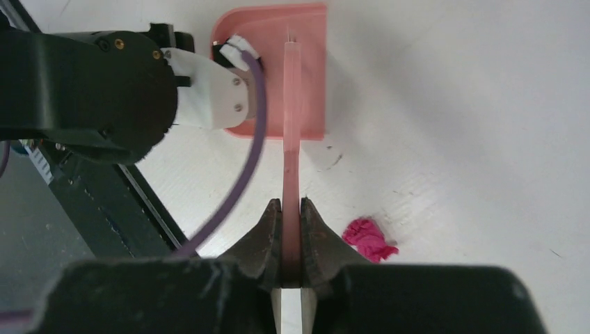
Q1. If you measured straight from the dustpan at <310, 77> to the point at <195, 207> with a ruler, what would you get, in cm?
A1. 22.4 cm

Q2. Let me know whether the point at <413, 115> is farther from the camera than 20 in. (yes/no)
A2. no

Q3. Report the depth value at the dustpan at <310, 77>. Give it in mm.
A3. 332 mm

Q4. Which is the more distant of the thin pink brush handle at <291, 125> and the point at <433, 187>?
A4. the point at <433, 187>

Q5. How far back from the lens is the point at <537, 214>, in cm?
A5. 28.6 cm

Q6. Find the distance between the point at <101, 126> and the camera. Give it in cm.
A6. 13.2 cm

